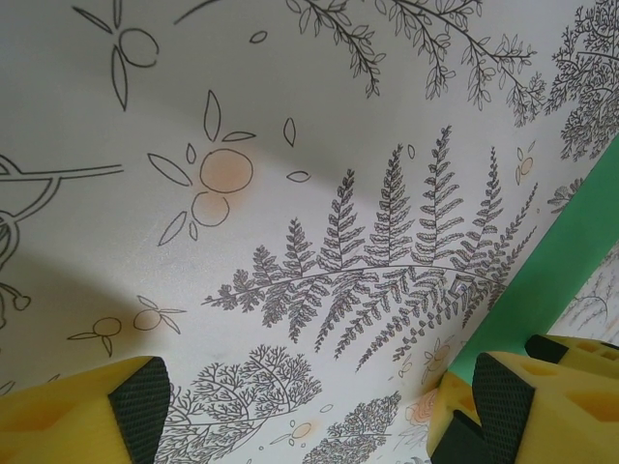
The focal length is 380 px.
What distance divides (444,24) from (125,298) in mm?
108

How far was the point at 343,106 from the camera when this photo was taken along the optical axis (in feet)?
0.316

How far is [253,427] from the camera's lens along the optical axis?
141 millimetres

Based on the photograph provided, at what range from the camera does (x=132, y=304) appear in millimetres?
92

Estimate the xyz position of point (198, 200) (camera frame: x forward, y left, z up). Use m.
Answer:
(0.088, 0.027, 0.008)

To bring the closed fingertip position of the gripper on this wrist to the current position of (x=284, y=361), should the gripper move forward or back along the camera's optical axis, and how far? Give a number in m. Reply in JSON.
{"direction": "forward", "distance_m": 0.038}

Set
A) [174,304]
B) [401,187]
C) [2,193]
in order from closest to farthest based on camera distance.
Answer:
[2,193] < [174,304] < [401,187]

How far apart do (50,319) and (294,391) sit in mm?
89

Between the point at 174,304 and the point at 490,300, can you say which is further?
the point at 490,300

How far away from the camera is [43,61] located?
63 mm

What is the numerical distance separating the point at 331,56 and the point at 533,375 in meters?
0.082

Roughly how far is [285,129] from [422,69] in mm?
44

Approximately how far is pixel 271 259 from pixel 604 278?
28.7 cm

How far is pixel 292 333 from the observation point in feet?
0.416

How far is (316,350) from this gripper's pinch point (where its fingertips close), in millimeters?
45

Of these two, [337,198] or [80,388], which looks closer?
[80,388]

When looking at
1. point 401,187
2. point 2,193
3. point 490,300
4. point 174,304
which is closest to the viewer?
point 2,193

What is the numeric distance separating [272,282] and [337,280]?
0.081 ft

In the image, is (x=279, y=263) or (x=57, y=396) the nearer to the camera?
(x=57, y=396)

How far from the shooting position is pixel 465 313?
187 mm

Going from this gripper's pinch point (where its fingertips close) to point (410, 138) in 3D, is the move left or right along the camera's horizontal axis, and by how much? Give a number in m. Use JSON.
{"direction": "right", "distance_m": 0.028}

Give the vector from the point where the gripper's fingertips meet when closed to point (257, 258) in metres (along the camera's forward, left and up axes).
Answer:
(0.011, 0.017, 0.027)

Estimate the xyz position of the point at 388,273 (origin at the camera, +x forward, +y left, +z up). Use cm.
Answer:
(13.8, -2.8, -1.5)

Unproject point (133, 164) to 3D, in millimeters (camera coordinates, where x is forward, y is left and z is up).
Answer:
(77, 37, 14)

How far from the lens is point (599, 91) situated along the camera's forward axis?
0.155m

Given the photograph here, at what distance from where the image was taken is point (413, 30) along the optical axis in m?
0.096

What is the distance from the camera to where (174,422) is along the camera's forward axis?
0.388 feet
